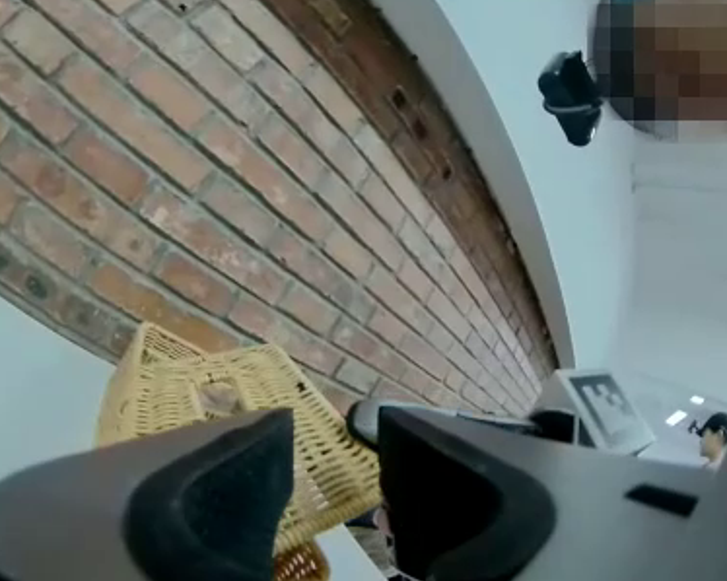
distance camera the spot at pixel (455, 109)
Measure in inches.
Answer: 19.2 inches.
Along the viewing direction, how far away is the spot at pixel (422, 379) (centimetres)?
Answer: 71.4 centimetres.
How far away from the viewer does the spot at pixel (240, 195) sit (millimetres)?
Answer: 358 millimetres.
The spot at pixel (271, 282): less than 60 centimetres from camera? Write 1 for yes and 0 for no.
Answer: 1
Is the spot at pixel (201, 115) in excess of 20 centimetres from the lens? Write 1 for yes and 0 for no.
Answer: 1
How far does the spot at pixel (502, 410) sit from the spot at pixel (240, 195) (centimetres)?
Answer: 125.3 centimetres.
